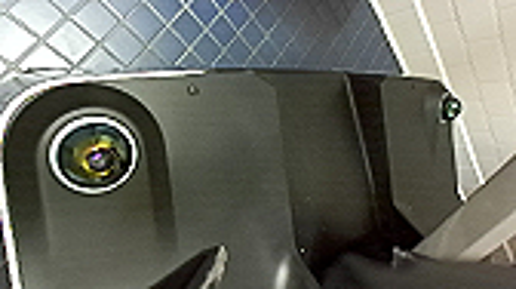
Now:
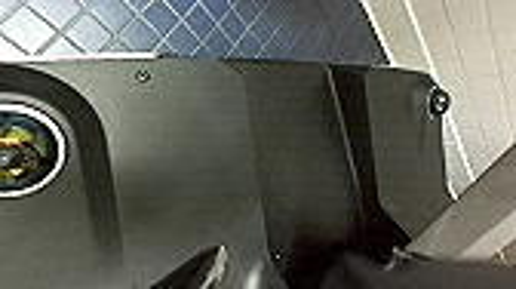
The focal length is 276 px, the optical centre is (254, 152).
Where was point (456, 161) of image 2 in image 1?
[465, 163]
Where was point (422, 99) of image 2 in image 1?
[434, 104]
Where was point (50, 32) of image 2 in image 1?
[91, 43]
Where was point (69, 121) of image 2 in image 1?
[138, 129]
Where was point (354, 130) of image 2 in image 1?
[370, 134]
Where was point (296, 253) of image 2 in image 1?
[317, 247]
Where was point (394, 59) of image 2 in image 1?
[406, 65]
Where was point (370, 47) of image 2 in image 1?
[382, 52]
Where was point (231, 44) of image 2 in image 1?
[250, 52]
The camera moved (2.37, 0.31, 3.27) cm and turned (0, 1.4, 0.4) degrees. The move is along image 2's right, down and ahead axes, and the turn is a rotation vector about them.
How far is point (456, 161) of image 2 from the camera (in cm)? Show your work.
Same point in image 1: (465, 163)
Lens distortion: small
With the camera's turn undone = (465, 163) rotated by (0, -1.4, -0.4) degrees = (455, 161)
Disparity in x = 455 - 456 = -1 px, too small to triangulate
Depth ≈ 110.8 cm
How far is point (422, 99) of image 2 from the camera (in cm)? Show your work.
Same point in image 1: (434, 104)
Lens distortion: small
With the camera's turn undone = (434, 104) rotated by (0, -1.4, -0.4) degrees = (424, 104)
Disparity in y = 104 - 99 = 5 px, too small to triangulate
Depth ≈ 44.3 cm
